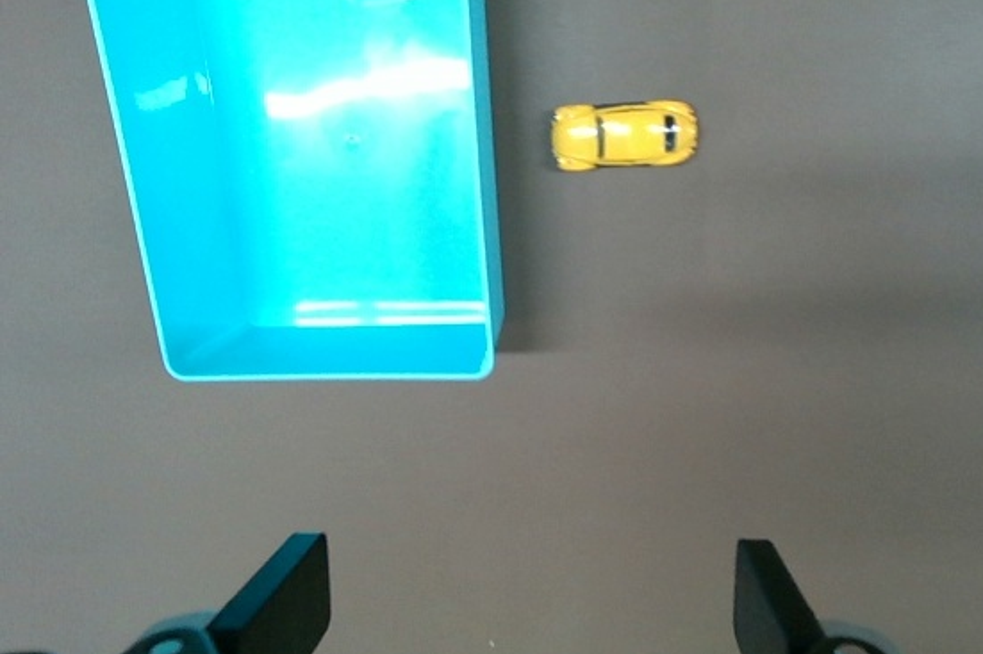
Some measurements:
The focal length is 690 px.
The longest visible dimension of the yellow beetle car at pixel <625, 132> is 103 millimeters.
The breadth of the yellow beetle car at pixel <625, 132> is about 42 millimeters.
The estimated depth of the yellow beetle car at pixel <625, 132> from the camera is 486 millimeters.
